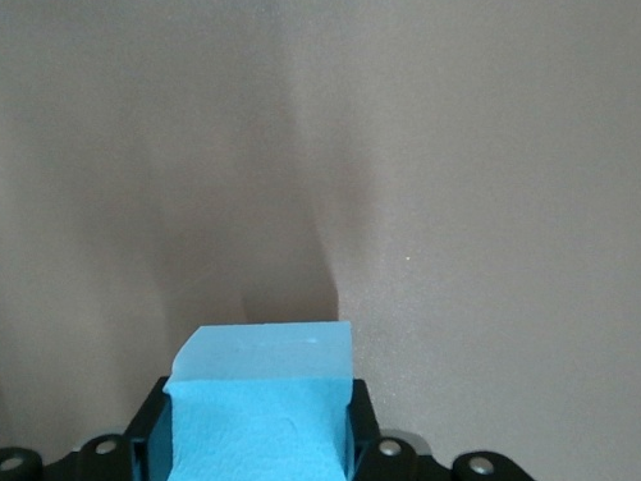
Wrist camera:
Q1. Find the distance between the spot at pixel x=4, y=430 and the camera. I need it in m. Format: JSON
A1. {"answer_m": 0.214}

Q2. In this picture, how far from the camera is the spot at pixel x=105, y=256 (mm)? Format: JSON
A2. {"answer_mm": 201}

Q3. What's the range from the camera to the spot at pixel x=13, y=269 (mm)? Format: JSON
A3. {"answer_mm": 200}

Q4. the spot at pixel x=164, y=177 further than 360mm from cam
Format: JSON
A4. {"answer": false}

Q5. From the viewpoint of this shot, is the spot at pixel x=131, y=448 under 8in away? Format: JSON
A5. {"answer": true}

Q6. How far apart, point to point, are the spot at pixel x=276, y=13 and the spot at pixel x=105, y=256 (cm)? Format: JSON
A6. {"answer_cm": 11.9}

